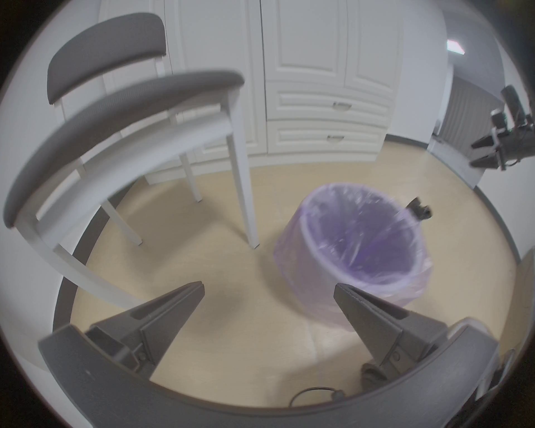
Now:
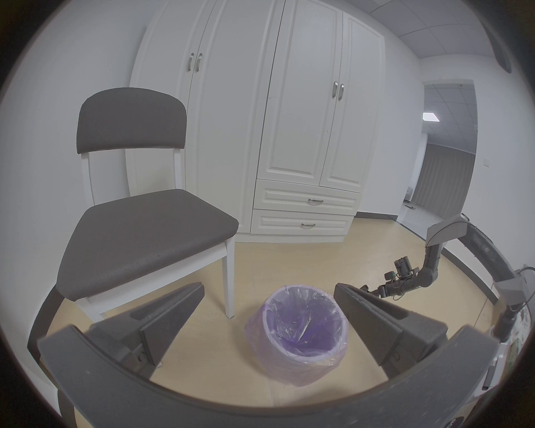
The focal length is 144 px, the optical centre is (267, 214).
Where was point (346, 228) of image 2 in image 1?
[379, 144]
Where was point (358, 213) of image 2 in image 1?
[388, 135]
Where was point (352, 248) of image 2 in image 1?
[387, 168]
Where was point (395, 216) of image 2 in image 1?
[426, 145]
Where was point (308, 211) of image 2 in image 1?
[334, 119]
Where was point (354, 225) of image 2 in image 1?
[385, 148]
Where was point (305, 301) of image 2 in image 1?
[357, 205]
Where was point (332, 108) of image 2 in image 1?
out of view
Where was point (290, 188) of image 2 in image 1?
[309, 89]
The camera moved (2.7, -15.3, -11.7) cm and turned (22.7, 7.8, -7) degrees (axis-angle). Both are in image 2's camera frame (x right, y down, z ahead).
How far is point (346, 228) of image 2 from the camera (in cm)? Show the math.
Match in image 1: (379, 144)
Lens distortion: too large to triangulate
Estimated depth ≈ 107.9 cm
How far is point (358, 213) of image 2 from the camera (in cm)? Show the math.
Match in image 1: (388, 135)
Lens distortion: too large to triangulate
Estimated depth ≈ 174.7 cm
